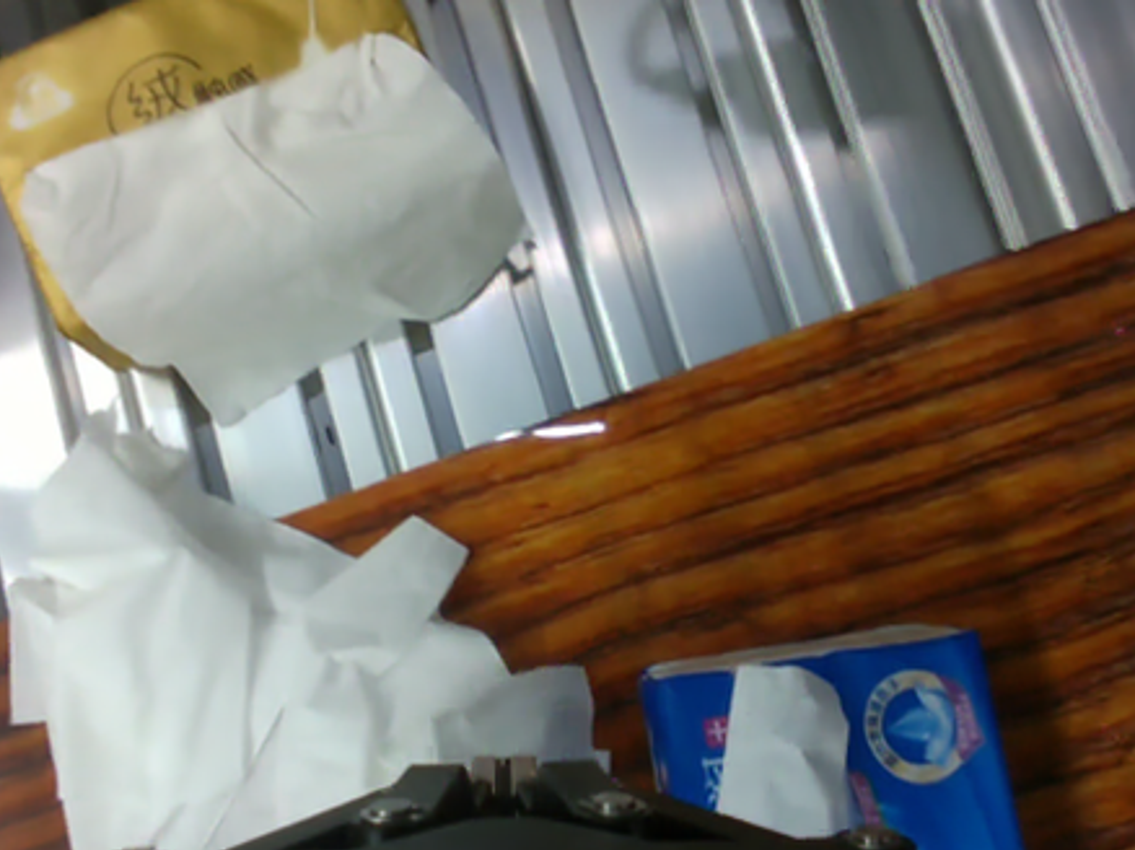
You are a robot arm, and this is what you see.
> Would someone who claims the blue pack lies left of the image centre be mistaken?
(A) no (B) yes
(B) yes
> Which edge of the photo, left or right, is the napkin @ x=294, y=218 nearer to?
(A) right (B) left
(B) left
